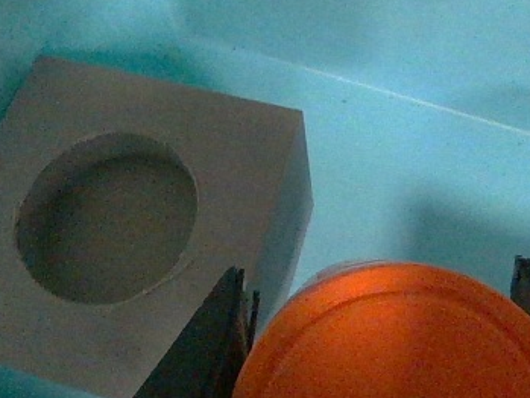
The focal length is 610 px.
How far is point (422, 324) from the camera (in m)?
0.074
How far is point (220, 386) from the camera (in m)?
0.075
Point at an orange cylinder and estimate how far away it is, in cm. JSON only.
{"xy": [404, 386], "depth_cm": 7.2}
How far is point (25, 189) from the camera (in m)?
0.172
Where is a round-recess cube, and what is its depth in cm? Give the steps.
Position in the image: (110, 224)
Edges: (65, 383), (159, 80)
Apparent size = √((159 − 65)² + (383 − 80)²) = 317 px
True size ≈ 8.8 cm
Depth = focal length × true size ÷ apparent size = 610 × 8.8 ÷ 317 = 16.9 cm
